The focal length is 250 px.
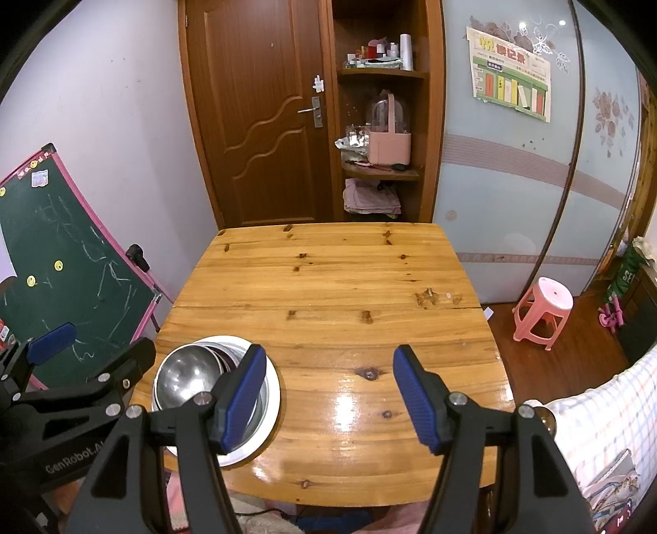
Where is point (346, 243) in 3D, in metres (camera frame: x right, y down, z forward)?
(0.043, -0.097, 0.624)

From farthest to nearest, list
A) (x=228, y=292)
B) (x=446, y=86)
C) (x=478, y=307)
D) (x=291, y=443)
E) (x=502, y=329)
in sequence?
(x=502, y=329), (x=446, y=86), (x=228, y=292), (x=478, y=307), (x=291, y=443)

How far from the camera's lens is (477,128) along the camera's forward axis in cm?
67.1

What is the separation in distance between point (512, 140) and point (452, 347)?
886 mm

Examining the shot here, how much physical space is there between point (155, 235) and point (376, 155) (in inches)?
44.35

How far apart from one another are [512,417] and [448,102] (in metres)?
0.937

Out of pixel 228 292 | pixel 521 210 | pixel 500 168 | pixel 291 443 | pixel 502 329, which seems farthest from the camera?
pixel 502 329

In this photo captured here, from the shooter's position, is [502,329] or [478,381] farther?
[502,329]

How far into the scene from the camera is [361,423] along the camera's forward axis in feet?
1.008

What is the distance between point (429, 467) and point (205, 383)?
1.031 ft

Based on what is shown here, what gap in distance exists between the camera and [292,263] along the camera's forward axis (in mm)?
577

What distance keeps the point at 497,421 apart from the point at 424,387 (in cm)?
3.3

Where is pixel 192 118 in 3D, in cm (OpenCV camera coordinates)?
(-86.7, -104.1, 116.2)

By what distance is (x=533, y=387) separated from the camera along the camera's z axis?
0.864m

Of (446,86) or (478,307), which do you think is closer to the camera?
(478,307)

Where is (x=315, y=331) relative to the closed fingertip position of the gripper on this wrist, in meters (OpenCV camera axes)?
(-0.024, 0.049, 0.303)

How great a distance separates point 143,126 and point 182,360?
123.4 cm

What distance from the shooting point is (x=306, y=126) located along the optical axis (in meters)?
1.266

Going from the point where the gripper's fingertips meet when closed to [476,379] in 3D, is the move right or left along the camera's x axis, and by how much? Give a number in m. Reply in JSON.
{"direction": "right", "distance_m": 0.234}

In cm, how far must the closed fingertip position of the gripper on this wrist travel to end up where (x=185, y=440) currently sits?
8.7

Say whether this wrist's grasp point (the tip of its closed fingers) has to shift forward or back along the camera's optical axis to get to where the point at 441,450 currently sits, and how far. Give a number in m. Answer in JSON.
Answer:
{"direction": "back", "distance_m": 0.068}

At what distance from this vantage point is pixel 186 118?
1126 millimetres

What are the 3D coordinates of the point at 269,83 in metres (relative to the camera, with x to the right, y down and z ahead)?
(-0.339, -1.139, 1.073)

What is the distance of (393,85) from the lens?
36.56 inches

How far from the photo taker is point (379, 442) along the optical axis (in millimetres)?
284

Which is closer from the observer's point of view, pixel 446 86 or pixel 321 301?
pixel 321 301

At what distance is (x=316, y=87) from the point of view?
3.591ft
